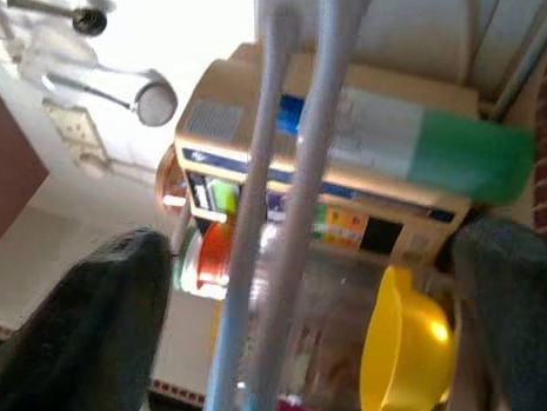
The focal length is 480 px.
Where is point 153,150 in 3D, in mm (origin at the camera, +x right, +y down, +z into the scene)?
(-202, -93, 806)

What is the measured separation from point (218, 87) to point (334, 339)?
288 mm

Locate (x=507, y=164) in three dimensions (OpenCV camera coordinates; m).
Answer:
(0.171, -0.030, 0.340)

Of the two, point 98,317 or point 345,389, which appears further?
point 345,389

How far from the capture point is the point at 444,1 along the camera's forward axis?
1.460 feet

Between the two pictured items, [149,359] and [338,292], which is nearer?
[149,359]

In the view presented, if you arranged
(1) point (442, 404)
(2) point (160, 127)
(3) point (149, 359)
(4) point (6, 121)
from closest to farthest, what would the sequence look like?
(3) point (149, 359) < (1) point (442, 404) < (2) point (160, 127) < (4) point (6, 121)

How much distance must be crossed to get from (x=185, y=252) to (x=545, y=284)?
546 mm

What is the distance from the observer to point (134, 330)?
79mm

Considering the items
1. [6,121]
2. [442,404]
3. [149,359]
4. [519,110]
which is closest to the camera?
[149,359]

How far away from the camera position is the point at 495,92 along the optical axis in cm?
49.2

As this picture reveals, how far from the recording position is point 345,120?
0.362 metres

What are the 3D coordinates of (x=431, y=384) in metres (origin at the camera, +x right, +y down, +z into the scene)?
(0.115, 0.130, 0.337)

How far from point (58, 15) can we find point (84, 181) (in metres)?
0.423

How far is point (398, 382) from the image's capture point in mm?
335

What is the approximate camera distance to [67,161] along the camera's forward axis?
940 mm

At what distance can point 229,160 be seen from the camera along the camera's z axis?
1.467 ft

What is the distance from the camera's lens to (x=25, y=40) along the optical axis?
68.8 cm

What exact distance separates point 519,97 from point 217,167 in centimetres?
28.2

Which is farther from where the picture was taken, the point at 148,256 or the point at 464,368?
the point at 464,368

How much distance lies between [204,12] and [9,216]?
2.082ft

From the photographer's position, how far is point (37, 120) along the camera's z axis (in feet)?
2.817

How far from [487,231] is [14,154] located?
0.975m
